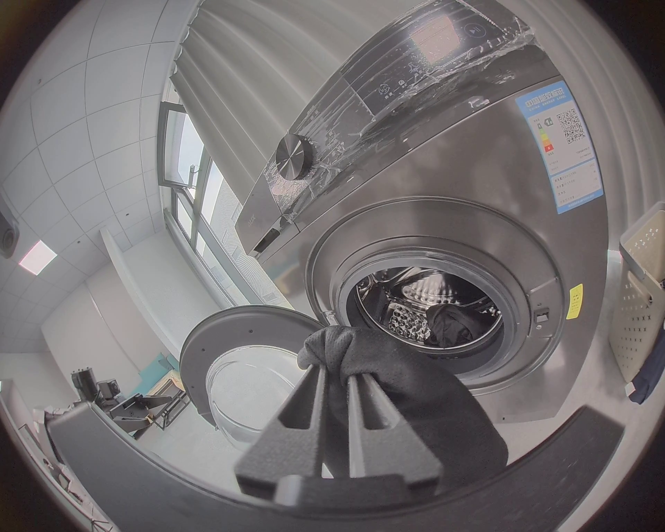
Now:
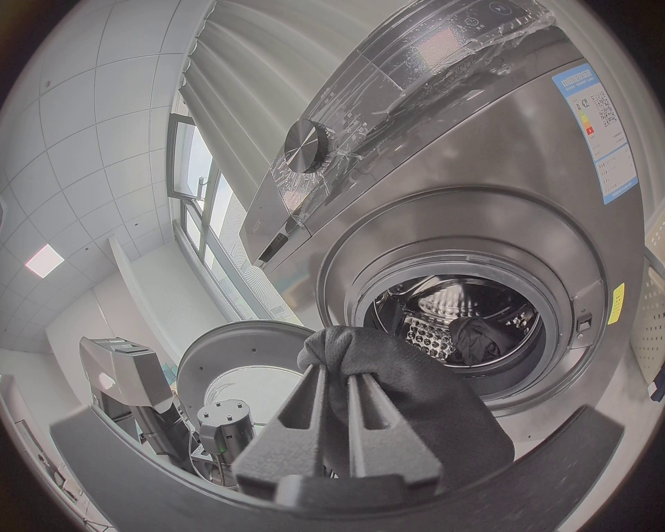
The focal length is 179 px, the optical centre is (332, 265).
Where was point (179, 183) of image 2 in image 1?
[170, 171]
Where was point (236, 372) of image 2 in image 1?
[235, 352]
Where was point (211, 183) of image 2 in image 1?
[202, 171]
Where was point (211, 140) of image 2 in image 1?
[203, 129]
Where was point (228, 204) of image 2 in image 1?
[219, 191]
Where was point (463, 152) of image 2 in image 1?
[424, 169]
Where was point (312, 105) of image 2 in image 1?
[300, 119]
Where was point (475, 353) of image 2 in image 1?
[449, 337]
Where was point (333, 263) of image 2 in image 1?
[318, 254]
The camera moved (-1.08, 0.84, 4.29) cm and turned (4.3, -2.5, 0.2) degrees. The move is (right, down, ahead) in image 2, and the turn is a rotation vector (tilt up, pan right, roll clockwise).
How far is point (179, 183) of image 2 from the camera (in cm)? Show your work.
In image 1: (170, 171)
Lens distortion: too large to triangulate
Depth ≈ 201.0 cm
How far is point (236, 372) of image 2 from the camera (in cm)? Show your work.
In image 1: (235, 352)
Lens distortion: too large to triangulate
Depth ≈ 29.5 cm
